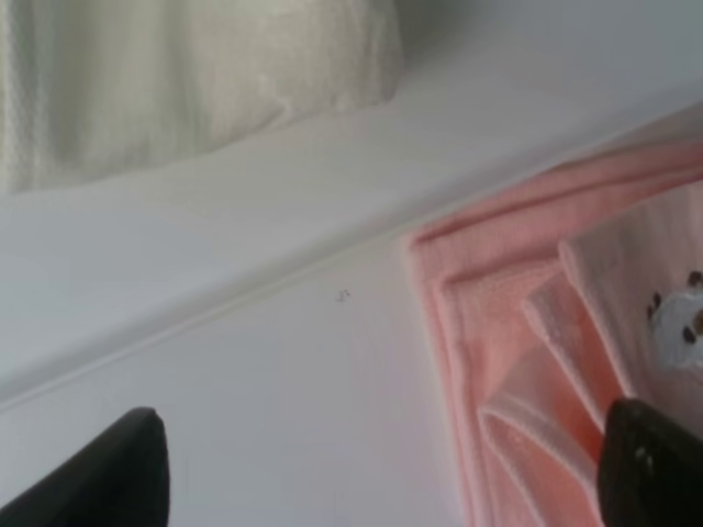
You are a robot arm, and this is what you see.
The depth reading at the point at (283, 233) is 22.4 centimetres.
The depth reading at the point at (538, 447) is 25.1 centimetres.
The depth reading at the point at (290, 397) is 23.7 centimetres.
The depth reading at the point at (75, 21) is 13.6 centimetres.
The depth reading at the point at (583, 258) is 23.0 centimetres.
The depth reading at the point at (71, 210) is 20.6 centimetres.
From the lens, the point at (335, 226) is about 22.7 centimetres away.
